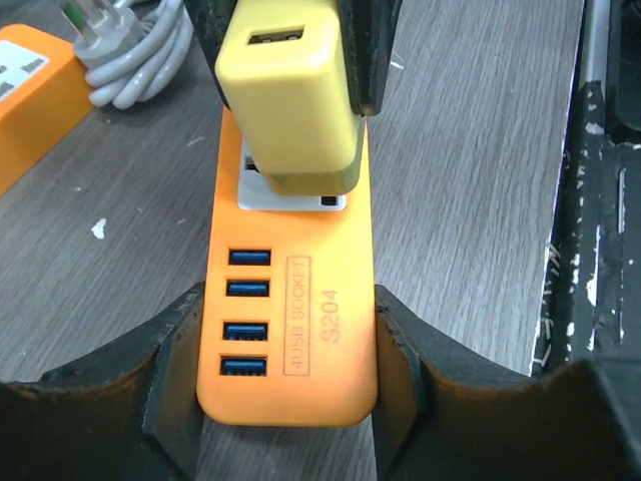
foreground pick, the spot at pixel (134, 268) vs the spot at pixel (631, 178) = spot at pixel (134, 268)
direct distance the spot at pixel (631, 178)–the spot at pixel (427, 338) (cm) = 18
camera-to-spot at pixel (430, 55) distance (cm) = 26
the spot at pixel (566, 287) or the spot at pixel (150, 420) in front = spot at pixel (150, 420)
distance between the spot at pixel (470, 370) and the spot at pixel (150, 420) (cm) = 6
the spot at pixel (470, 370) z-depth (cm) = 8
